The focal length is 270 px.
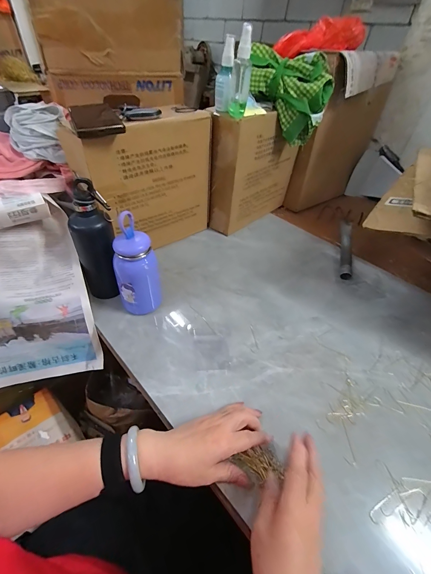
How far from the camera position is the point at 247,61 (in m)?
0.526

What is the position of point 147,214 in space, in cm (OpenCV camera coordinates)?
(-15.6, -16.5, 61.0)

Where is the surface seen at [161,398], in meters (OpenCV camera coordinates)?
(-0.082, 0.169, 0.399)

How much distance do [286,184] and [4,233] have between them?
2.408 feet

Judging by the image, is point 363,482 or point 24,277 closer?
point 363,482

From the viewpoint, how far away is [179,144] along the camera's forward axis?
56.4 centimetres

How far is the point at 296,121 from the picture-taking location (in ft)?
2.081

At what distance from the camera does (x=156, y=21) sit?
2.098ft

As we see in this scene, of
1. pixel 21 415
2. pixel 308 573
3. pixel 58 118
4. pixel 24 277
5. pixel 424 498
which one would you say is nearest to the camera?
pixel 308 573

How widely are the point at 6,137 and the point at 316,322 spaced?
775 mm

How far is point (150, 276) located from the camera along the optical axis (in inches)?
18.57

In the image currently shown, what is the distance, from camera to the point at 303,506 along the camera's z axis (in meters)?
0.265

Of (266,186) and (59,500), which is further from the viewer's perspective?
(266,186)

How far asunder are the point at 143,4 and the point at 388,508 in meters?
1.025

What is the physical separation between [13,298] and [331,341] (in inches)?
23.14

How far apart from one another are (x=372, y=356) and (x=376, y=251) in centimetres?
38.3

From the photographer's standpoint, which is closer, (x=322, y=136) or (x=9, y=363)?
(x=9, y=363)

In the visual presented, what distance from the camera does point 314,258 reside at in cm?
69.9

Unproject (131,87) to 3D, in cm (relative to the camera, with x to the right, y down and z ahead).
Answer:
(-21.2, -50.0, 67.4)

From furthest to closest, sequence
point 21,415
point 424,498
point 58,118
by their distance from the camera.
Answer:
point 21,415 → point 58,118 → point 424,498

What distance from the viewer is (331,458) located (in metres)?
0.361

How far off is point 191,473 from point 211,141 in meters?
0.627

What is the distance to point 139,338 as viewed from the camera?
479mm
